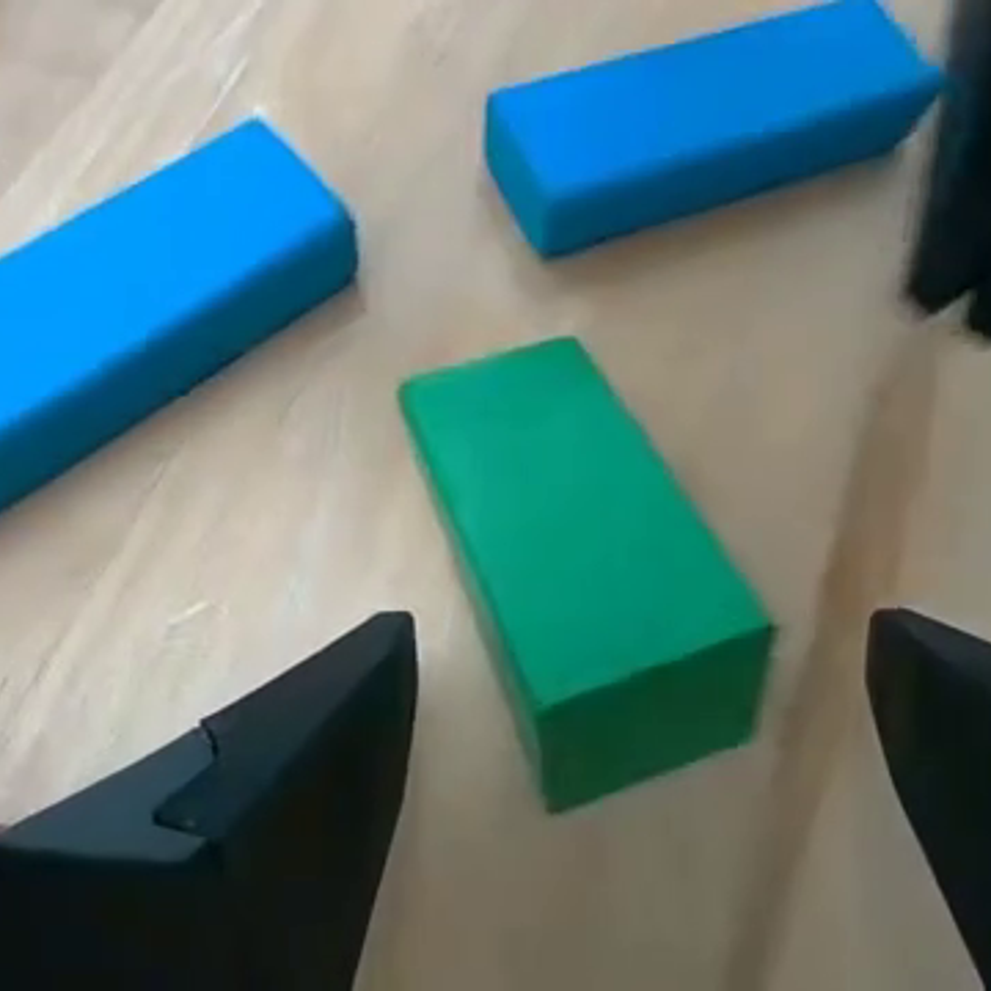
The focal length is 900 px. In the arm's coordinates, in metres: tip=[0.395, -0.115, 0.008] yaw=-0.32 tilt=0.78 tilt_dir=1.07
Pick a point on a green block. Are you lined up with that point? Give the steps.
Green block: at (626, 620)
Spot straight below the gripper: (631, 659)
Error right in the image ≈ -0.003 m
Error up in the image ≈ 0.002 m
Image right, in the arm's axes = (cos(yaw), sin(yaw)) = (cos(-0.32), sin(-0.32)) = (0.949, -0.315)
Image up, in the arm's axes = (-sin(yaw), cos(yaw)) = (0.315, 0.949)
Move = error right × image right + error up × image up = -0.003 × (0.949, -0.315) + 0.002 × (0.315, 0.949) = (-0.002, 0.003) m
Goal = tip + move = (0.395, -0.115) + (-0.002, 0.003) = (0.393, -0.112) m
Length of the move = √((-0.002)² + 0.003²) = 0.004 m
Lined up (within 0.02 m)? 0.004 < 0.02, so yes
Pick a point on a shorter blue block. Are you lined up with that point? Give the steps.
Shorter blue block: at (662, 133)
Spot straight below the gripper: (631, 659)
Error right in the image ≈ 0.008 m
Error up in the image ≈ 0.084 m
Image right, in the arm's axes = (cos(yaw), sin(yaw)) = (cos(-0.32), sin(-0.32)) = (0.949, -0.315)
Image up, in the arm's axes = (-sin(yaw), cos(yaw)) = (0.315, 0.949)
Move = error right × image right + error up × image up = 0.008 × (0.949, -0.315) + 0.084 × (0.315, 0.949) = (0.034, 0.077) m
Goal = tip + move = (0.395, -0.115) + (0.034, 0.077) = (0.429, -0.038) m
Length of the move = √(0.034² + 0.077²) = 0.084 m
Lined up (within 0.02 m)? 0.084 ≥ 0.02, so no
